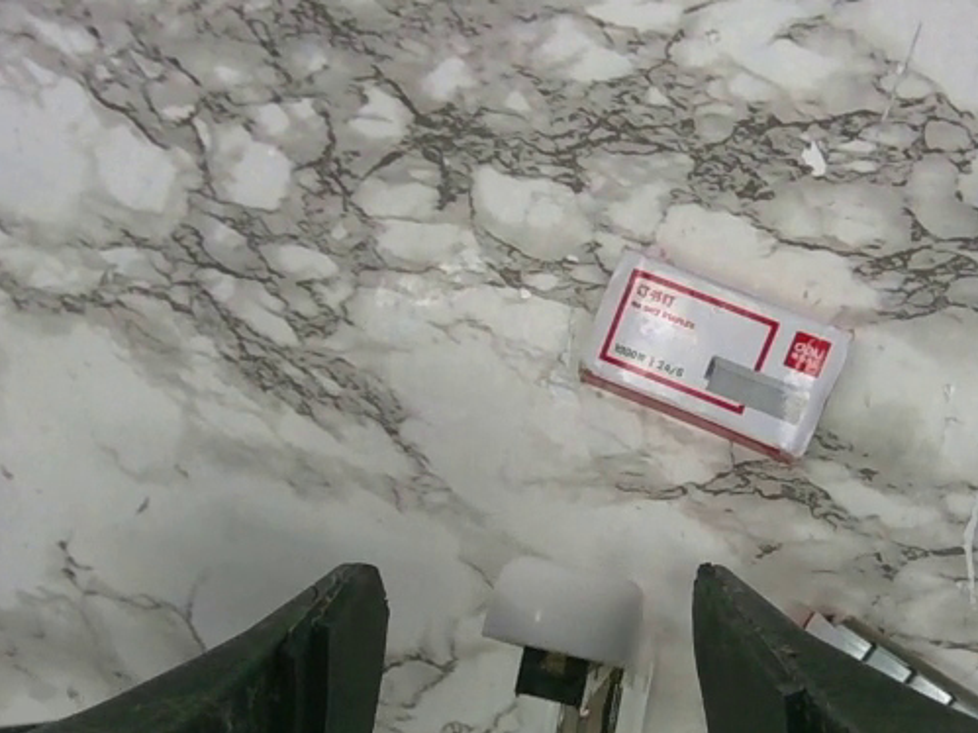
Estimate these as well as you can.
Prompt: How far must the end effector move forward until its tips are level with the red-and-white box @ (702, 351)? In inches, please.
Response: roughly 3.8 in

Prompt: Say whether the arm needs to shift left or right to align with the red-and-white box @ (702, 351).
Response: right

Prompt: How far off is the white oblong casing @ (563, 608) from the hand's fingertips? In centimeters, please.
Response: roughly 0.7 cm

